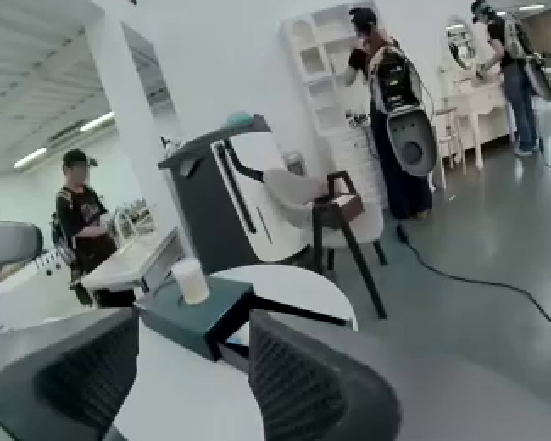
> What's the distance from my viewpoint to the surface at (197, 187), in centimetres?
143.6 centimetres.
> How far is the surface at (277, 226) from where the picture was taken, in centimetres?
156.1 centimetres.
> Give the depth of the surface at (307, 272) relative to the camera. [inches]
26.1 inches.
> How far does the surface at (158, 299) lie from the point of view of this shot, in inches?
21.0 inches.
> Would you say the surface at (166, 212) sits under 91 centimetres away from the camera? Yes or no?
No.
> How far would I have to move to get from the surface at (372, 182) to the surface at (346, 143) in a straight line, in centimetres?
41.4 centimetres.
